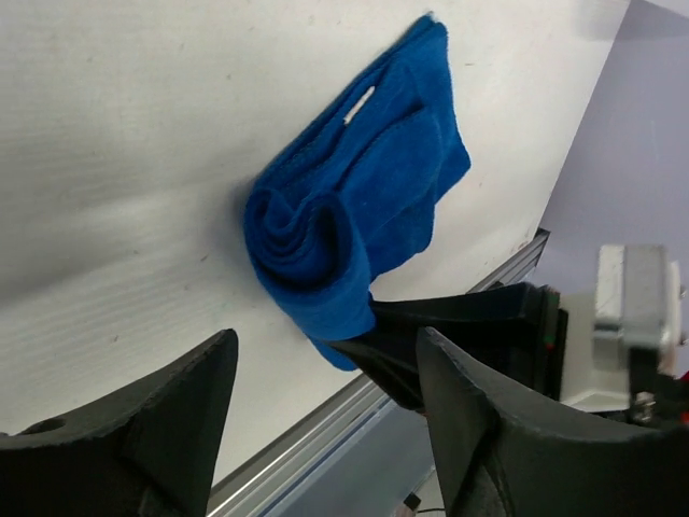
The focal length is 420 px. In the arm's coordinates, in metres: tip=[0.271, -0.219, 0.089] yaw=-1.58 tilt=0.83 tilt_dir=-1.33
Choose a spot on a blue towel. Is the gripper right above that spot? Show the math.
Blue towel: pixel (395, 164)
Going straight down, the gripper lands at: (204, 241)
Gap right in the picture ≈ 0.120 m
Gap up in the picture ≈ 0.004 m
Picture right, in the arm's axes = (cos(yaw), sin(yaw)) = (cos(-1.58), sin(-1.58)) = (-0.009, -1.000)
Picture up, in the arm's axes = (-sin(yaw), cos(yaw)) = (1.000, -0.009)
Move = gap right * picture right + gap up * picture up = 0.120 * (-0.009, -1.000) + 0.004 * (1.000, -0.009) = (0.003, -0.120) m
Target = tip + move = (0.271, -0.219) + (0.003, -0.120) = (0.274, -0.339) m
Distance to move = sqrt(0.003^2 + (-0.120)^2) = 0.120 m
Lined up (within 0.02 m)? 0.120 >= 0.02, so no
